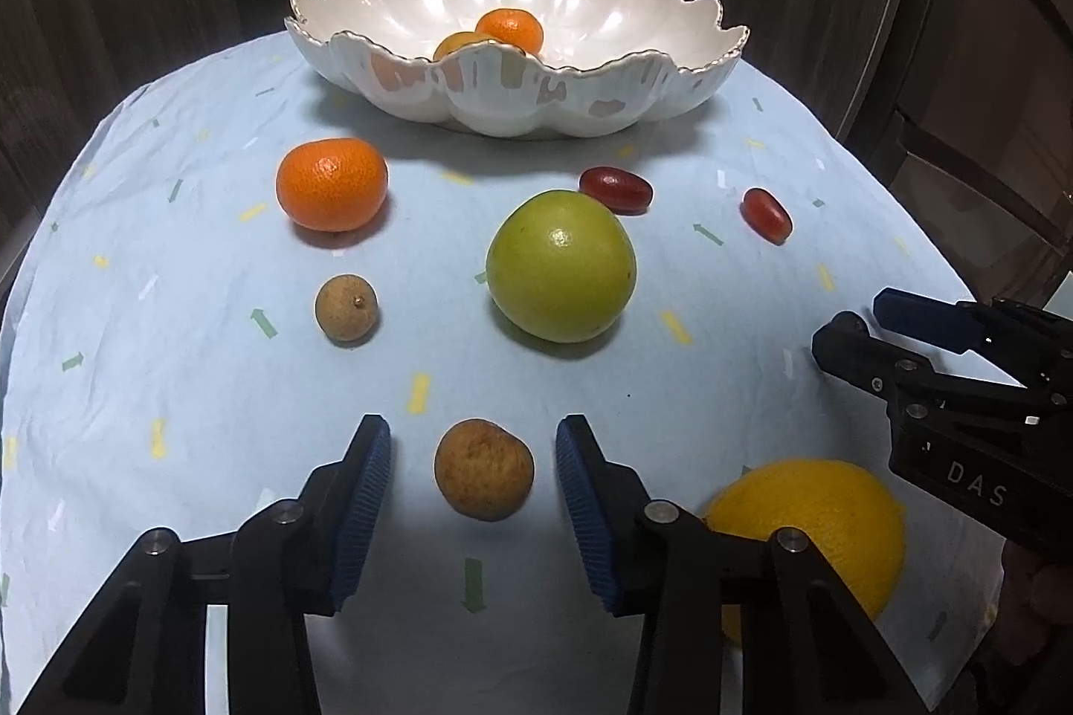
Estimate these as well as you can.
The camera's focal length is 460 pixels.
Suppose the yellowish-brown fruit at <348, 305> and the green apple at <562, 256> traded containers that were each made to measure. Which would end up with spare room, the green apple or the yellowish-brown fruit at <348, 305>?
the yellowish-brown fruit
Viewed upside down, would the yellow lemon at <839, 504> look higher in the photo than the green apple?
yes
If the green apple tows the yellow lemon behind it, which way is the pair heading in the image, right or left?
left
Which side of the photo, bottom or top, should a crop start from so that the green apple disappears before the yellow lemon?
top
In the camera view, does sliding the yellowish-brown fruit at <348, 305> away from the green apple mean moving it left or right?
left
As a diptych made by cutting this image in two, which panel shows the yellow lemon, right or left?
right
